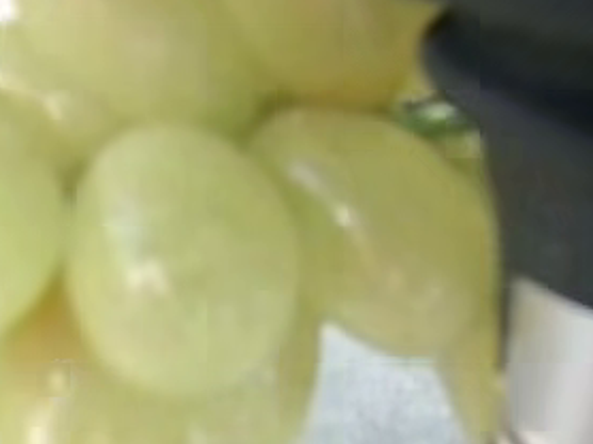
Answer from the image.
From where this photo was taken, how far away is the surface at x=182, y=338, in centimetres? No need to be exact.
Maybe 8 cm.
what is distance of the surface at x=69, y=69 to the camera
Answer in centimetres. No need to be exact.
Its depth is about 9 cm.
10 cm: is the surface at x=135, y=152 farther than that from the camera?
nope
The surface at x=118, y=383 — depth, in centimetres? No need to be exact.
Depth: 9 cm.
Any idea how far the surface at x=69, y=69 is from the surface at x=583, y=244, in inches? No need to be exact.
roughly 3 in
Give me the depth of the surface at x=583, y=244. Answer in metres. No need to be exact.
About 0.06 m from the camera.
